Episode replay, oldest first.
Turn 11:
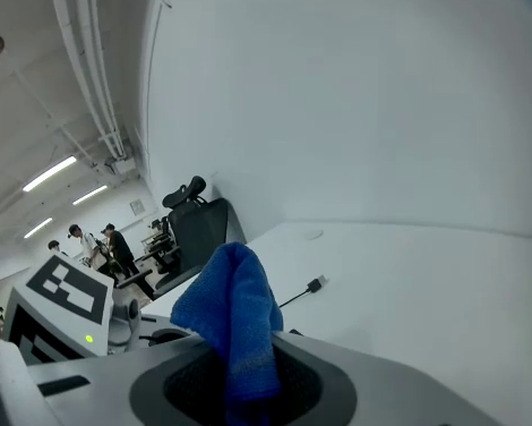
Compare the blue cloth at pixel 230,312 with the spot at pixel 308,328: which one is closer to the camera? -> the blue cloth at pixel 230,312
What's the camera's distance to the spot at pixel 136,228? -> about 329.6 centimetres
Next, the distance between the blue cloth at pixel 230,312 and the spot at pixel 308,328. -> about 15.3 centimetres
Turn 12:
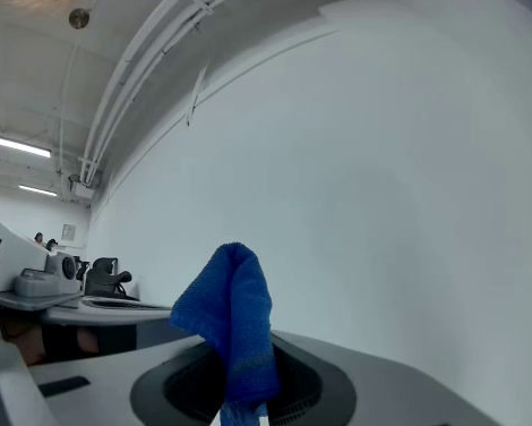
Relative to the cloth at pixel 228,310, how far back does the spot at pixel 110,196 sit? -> about 172.8 centimetres
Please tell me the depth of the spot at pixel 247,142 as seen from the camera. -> about 62.2 centimetres
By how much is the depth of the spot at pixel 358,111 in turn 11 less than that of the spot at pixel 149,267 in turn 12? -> 45.9 centimetres
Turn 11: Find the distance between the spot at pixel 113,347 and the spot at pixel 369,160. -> about 48.1 centimetres
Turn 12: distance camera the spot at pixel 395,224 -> about 32.2 centimetres
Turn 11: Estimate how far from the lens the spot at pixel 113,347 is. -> about 7.1 centimetres
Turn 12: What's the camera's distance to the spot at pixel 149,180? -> about 106.1 centimetres
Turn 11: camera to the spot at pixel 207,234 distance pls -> about 96.9 centimetres
